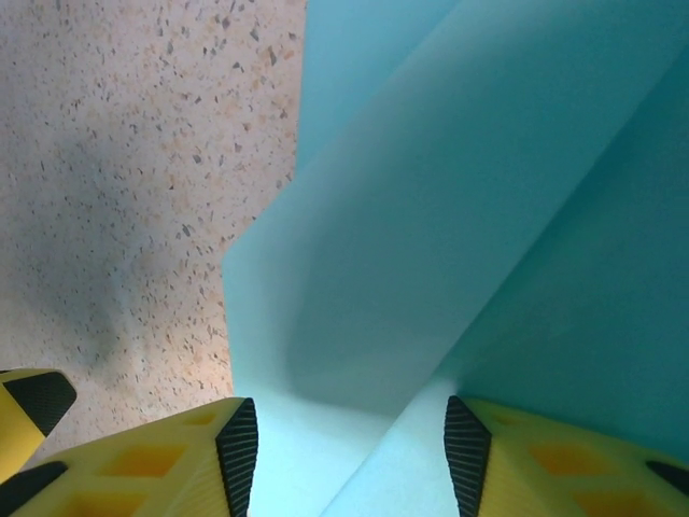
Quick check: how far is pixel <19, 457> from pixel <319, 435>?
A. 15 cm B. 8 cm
A
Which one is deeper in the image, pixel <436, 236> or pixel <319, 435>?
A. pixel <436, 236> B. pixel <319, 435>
B
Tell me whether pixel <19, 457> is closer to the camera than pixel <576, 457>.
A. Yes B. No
B
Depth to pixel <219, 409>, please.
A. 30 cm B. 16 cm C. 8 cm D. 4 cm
C
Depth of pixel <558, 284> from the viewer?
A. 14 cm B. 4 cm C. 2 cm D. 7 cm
D
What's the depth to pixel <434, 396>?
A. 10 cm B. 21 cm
A
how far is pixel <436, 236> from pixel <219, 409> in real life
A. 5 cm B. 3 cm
A
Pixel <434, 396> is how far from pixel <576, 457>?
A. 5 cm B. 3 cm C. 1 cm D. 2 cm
B
